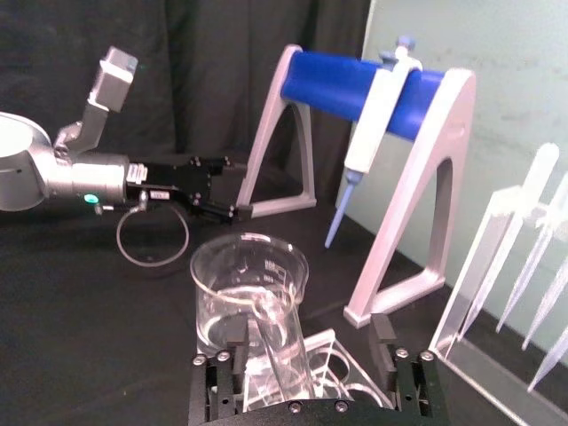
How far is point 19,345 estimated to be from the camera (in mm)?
329

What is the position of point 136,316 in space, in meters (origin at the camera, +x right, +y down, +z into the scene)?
(-0.159, 0.111, 0.377)

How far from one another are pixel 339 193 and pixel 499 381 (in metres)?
0.82

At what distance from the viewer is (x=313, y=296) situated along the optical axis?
44.7cm

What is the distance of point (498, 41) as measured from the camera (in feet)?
2.13

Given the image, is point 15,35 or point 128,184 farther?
point 15,35

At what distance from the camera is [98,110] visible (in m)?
0.33

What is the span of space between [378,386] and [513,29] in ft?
2.17

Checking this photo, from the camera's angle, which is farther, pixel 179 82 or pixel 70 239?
pixel 179 82

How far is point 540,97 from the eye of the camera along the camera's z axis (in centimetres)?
61.0

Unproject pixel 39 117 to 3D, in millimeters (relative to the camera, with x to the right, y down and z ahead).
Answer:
(-496, -196, 704)

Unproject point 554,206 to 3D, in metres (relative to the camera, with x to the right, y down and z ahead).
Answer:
(0.216, -0.006, 0.276)

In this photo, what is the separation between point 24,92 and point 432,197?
0.90 m

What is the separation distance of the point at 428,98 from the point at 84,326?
0.42m

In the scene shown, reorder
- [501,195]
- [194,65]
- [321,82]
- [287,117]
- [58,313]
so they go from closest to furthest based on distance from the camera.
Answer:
[501,195], [58,313], [321,82], [194,65], [287,117]

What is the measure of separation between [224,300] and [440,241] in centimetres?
31.2

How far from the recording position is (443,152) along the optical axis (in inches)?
13.45

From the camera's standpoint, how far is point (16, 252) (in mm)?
451

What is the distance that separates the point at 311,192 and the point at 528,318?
51.2cm

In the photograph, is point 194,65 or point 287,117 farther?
point 287,117

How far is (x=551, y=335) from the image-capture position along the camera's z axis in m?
0.67

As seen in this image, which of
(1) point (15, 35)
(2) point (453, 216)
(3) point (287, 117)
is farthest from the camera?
(3) point (287, 117)

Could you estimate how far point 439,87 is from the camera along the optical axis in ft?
1.06
